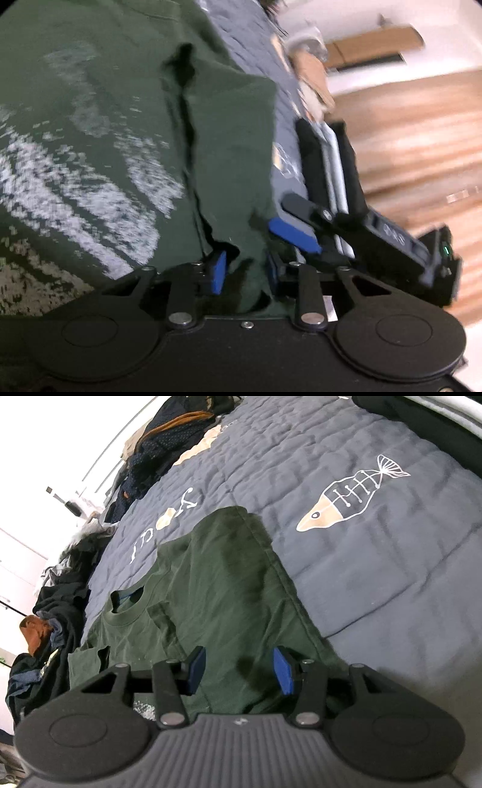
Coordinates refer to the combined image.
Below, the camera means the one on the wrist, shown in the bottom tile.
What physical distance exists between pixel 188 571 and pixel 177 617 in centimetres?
5.4

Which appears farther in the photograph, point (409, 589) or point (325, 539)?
point (325, 539)

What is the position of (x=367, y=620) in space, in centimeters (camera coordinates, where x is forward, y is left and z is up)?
(14.2, -8.8, -1.9)

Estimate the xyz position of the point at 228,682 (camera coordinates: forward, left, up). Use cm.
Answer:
(18.0, 1.1, -7.5)

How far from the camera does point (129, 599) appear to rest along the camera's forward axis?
366mm

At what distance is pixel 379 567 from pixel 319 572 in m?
0.052

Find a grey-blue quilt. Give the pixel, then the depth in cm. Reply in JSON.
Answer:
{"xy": [382, 562], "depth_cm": 15.0}

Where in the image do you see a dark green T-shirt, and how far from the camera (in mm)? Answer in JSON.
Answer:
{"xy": [211, 587], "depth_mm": 214}

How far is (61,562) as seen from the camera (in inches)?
25.08

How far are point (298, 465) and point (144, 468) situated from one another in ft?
2.098

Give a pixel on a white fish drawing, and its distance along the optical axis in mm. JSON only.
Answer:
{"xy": [348, 498], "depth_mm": 196}

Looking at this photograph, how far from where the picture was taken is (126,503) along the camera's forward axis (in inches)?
30.93

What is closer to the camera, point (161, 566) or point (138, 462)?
point (161, 566)

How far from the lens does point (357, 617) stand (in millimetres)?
147

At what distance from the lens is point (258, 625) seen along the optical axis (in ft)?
0.596

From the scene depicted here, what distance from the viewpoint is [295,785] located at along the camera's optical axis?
3.4 cm

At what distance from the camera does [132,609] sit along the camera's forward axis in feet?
1.080

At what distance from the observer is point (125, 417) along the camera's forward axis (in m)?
1.095

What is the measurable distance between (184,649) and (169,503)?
386 mm

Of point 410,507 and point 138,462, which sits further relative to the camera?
point 138,462
